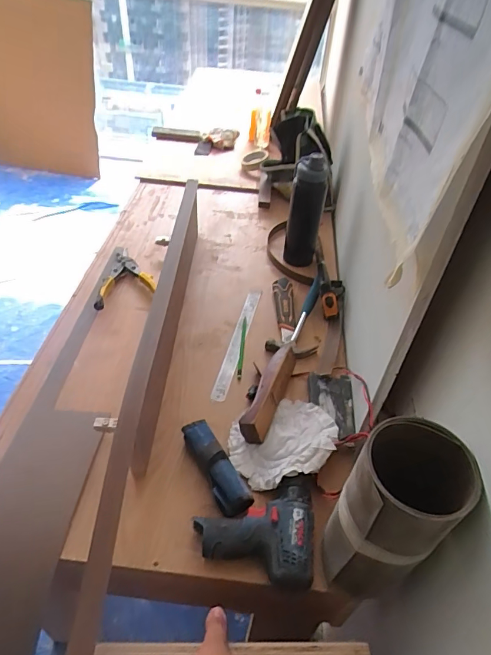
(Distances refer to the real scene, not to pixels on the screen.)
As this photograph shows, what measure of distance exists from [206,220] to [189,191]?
211mm

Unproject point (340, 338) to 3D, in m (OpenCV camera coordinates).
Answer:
(0.199, 0.023, 0.912)

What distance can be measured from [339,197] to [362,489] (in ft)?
3.456

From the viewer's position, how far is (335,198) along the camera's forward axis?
132.6cm

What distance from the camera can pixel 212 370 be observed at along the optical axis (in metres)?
0.845

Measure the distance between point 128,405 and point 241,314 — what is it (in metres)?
0.420

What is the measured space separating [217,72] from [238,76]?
14.7 cm

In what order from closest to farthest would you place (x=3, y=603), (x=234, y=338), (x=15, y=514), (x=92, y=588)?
(x=92, y=588) < (x=3, y=603) < (x=15, y=514) < (x=234, y=338)

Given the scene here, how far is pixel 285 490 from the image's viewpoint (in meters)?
0.639

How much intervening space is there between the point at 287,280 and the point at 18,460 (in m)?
0.657

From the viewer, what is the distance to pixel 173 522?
64.2cm

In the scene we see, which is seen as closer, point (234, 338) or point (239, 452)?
point (239, 452)

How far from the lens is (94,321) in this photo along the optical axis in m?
0.936

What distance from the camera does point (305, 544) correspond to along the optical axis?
58.1 cm

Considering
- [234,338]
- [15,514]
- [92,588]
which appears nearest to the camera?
[92,588]

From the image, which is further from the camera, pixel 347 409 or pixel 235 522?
pixel 347 409

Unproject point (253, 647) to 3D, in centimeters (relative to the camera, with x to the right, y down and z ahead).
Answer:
(0.9, 35.5, 48.3)

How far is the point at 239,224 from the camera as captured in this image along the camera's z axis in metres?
1.252

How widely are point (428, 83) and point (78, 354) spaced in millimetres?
722

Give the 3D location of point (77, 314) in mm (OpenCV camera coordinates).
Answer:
(-366, -29, 947)

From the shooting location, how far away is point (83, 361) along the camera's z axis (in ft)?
2.750

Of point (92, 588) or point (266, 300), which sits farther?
point (266, 300)

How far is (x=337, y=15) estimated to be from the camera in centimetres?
201.8
